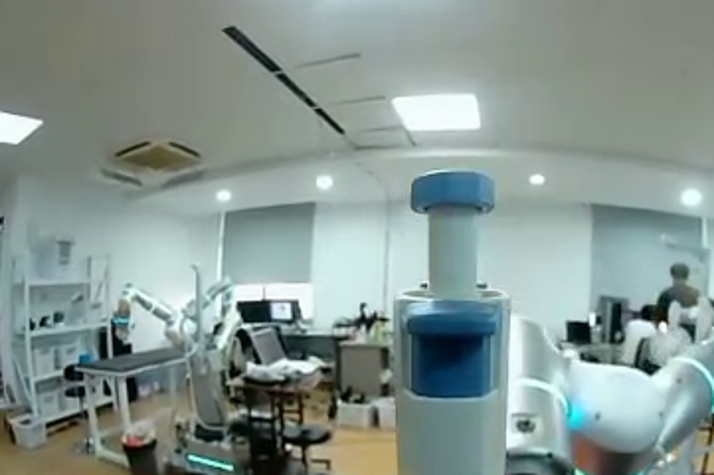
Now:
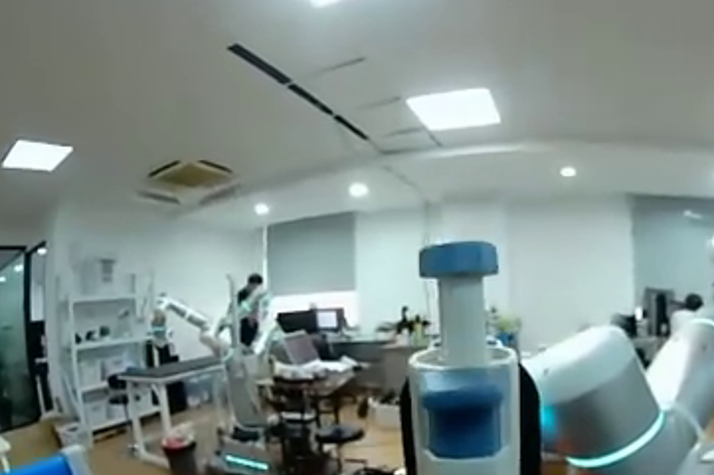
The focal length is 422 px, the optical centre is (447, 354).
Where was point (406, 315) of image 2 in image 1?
[364, 312]
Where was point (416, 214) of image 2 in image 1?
[378, 209]
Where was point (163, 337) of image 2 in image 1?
[125, 329]
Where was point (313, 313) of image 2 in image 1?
[267, 304]
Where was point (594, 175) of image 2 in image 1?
[562, 184]
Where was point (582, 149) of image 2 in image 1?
[554, 159]
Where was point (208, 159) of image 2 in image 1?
[179, 141]
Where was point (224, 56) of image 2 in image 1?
[218, 38]
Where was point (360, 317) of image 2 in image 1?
[315, 310]
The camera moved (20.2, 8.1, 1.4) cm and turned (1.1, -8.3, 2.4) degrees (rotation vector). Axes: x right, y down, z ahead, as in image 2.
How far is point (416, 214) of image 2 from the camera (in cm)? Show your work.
Match in image 1: (378, 209)
Lens distortion: too large to triangulate
Depth by eye ≈ 539.3 cm
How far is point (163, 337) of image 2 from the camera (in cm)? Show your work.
Match in image 1: (125, 329)
Lens distortion: too large to triangulate
Depth by eye ≈ 250.7 cm
